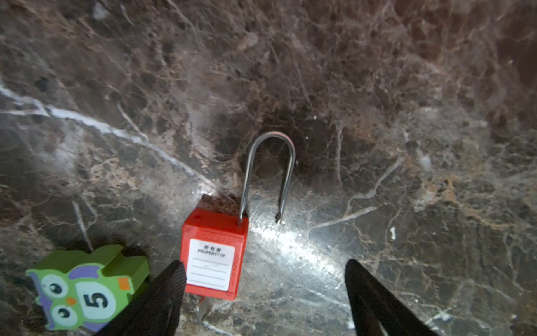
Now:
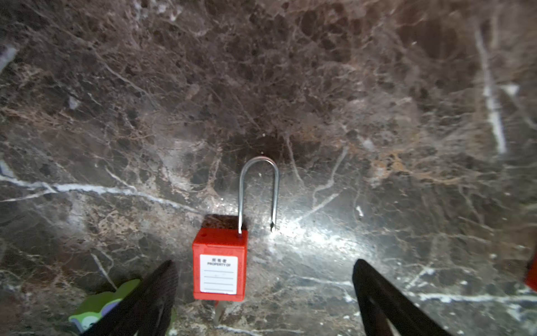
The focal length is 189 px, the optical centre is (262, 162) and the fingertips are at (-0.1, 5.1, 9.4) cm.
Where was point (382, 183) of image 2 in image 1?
[426, 209]
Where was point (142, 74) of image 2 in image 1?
[193, 3]
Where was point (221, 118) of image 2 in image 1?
[272, 83]
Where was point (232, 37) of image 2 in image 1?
out of view
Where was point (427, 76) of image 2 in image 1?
[511, 104]
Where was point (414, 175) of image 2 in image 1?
[462, 209]
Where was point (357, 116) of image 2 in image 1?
[424, 126]
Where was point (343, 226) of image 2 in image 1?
[370, 246]
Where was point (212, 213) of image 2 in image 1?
[230, 192]
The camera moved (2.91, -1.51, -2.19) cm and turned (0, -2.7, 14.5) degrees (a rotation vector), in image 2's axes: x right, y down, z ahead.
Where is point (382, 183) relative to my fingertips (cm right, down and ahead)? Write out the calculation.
Match in image 1: (426, 209)
Lens distortion: small
With the camera's turn undone = (426, 209) rotated by (0, 2.7, -14.5) degrees = (449, 165)
Parallax in x = 449 − 382 = 67 px
Pixels from centre = 449 − 262 = 187 px
Depth = (focal length × move right − pixels from centre × move ahead) / parallax = (189 × 2.91 − 187 × (-2.19)) / 67 = (549.99 − (-409.53)) / 67 = 959.52 / 67 = 14.3 cm
Right of the camera = (x − centre x) × depth / focal length = (382 − 262) × 14.3 / 189 = 9.1 cm
Down from the camera = (y − centre y) × depth / focal length = (183 − 162) × 14.3 / 189 = 1.6 cm
From the fingertips = (right, down, depth) − fingertips = (9.1, 1.6, 14.3) − (-0.1, 5.1, 9.4) = (9.2, -3.5, 4.9) cm
If I closed now, would that point be between the fingertips? no
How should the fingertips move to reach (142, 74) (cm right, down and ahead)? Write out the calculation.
Match in image 1: (193, 3)
Lens distortion: small
With the camera's turn undone = (193, 3) rotated by (0, 2.7, -14.5) degrees = (166, 27)
Parallax in y = 27 − 74 = -47 px
Pixels from centre = 27 − 162 = -135 px
Depth = (focal length × move down − pixels from centre × move ahead) / parallax = (189 × (-1.51) − (-135) × (-2.19)) / (-47) = (-285.39 − 295.65) / (-47) = -581.04 / (-47) = 12.4 cm
Right of the camera ≈ -7.9 cm
Down from the camera ≈ -5.4 cm
From the fingertips = (right, down, depth) − fingertips = (-7.9, -5.4, 12.4) − (-0.1, 5.1, 9.4) = (-7.8, -10.5, 3.0) cm
If I closed now, would that point be between the fingertips? no
